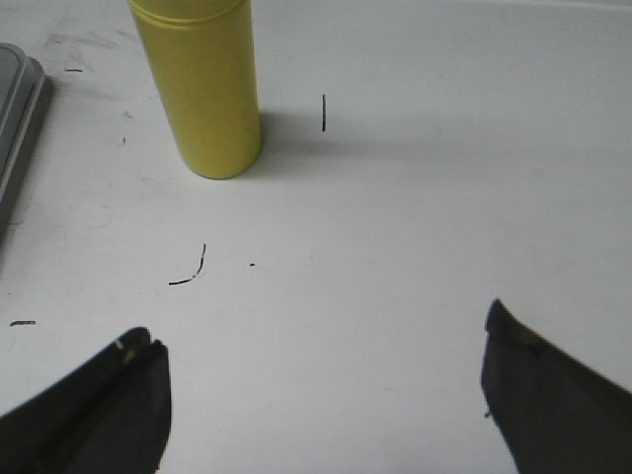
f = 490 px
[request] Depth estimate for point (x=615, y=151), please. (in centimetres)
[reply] 39.8 centimetres
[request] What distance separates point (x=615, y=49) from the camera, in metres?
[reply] 0.453 metres
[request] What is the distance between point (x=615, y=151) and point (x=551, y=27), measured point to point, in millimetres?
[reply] 144 millimetres
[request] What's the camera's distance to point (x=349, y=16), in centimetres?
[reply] 45.4 centimetres
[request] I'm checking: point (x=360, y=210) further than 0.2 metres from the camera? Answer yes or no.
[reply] Yes
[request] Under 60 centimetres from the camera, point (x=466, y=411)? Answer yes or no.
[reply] Yes
